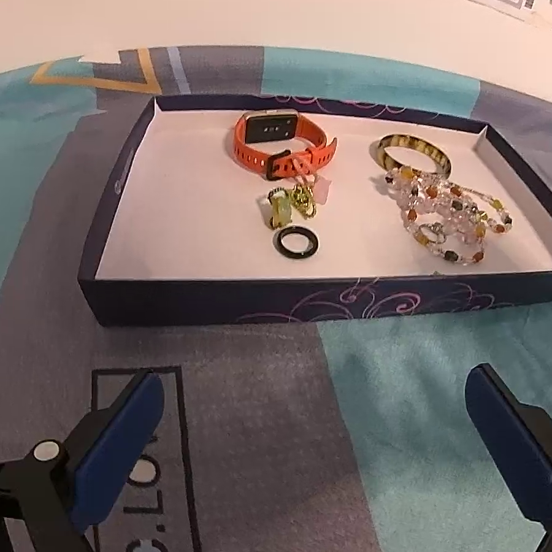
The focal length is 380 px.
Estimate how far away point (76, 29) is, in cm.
26.4
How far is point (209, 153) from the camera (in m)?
0.252
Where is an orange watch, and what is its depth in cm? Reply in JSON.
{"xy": [273, 124], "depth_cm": 26.3}
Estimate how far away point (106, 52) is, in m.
0.285
